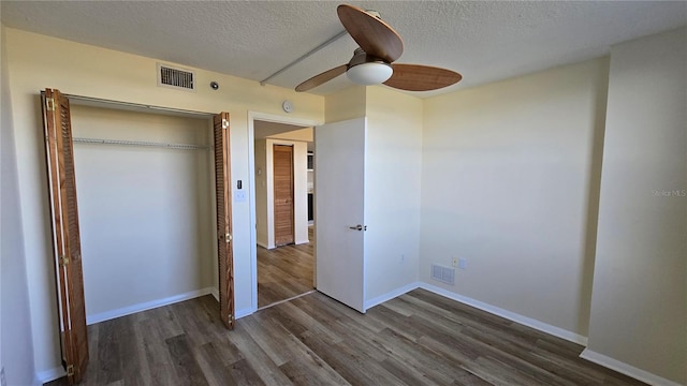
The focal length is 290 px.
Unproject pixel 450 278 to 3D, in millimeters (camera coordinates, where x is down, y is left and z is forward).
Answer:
(1032, -1291, 3547)

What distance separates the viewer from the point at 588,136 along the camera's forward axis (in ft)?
8.18

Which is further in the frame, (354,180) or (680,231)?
(354,180)

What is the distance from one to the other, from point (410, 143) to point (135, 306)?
361cm

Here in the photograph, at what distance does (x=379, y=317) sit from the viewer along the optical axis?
3.09m

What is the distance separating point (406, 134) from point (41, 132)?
3.26 m

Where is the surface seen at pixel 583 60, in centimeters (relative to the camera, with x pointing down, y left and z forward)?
(-111, -201, 246)

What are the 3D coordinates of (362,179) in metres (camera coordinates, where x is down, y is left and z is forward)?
(-0.14, -0.20, 3.06)

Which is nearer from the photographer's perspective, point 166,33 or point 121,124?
point 166,33

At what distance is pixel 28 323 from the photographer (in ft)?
6.62

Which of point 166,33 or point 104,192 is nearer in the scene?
point 166,33

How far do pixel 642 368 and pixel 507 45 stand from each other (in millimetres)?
2591

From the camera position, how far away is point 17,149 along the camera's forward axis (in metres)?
1.99

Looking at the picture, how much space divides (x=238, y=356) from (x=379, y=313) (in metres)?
1.46

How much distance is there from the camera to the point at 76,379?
6.86 feet

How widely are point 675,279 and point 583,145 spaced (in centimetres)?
115

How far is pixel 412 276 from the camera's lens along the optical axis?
3818 millimetres

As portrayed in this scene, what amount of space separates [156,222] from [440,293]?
345 centimetres

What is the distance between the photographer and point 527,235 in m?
2.90

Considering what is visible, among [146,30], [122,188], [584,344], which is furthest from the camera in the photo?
[122,188]

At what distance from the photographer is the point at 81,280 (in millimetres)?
2244

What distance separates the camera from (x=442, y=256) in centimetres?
362

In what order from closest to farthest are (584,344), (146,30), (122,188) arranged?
(146,30), (584,344), (122,188)
